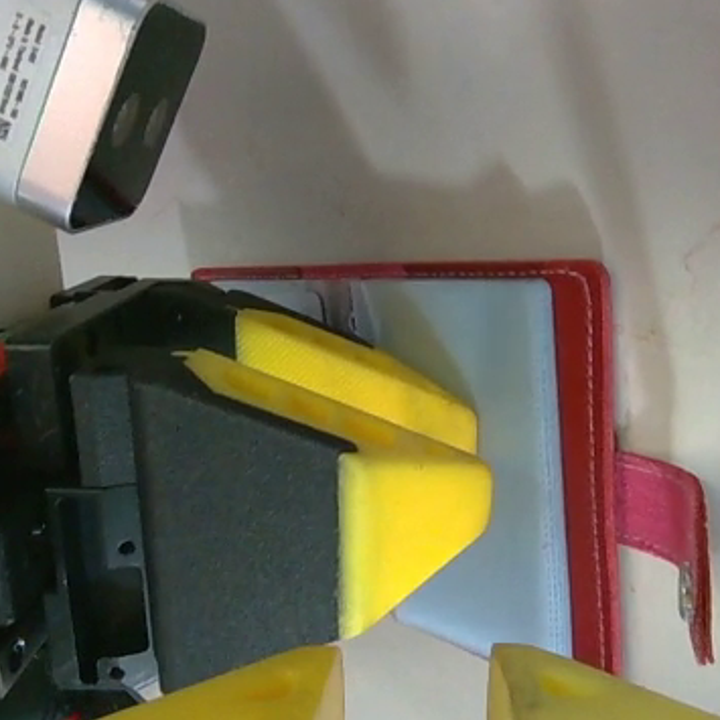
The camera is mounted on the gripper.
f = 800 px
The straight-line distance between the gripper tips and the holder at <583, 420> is 3.3 in.
